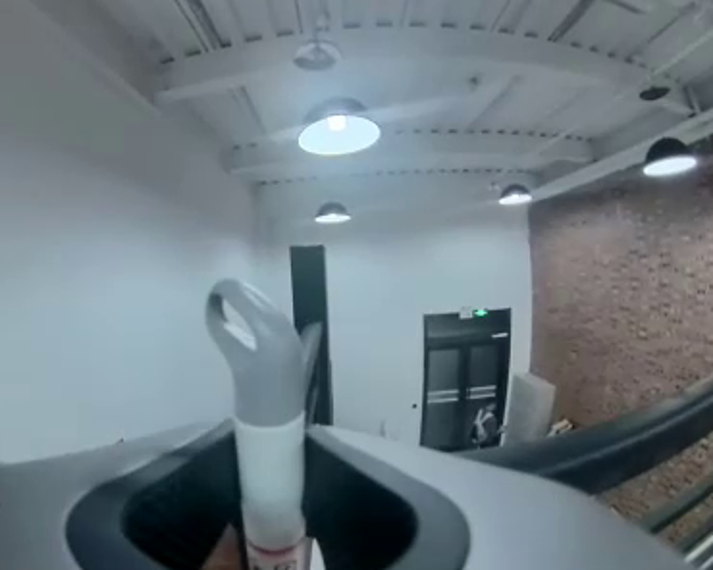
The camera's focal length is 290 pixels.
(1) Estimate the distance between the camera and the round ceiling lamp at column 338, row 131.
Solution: 175 cm
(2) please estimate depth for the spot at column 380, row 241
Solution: 583 cm
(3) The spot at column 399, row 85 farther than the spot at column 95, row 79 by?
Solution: 166 cm
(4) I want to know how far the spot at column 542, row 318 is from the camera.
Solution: 610 cm
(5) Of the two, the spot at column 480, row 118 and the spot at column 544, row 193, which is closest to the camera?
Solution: The spot at column 480, row 118
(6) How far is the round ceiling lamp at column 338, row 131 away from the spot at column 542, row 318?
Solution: 621 cm
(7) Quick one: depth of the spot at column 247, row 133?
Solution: 333 cm
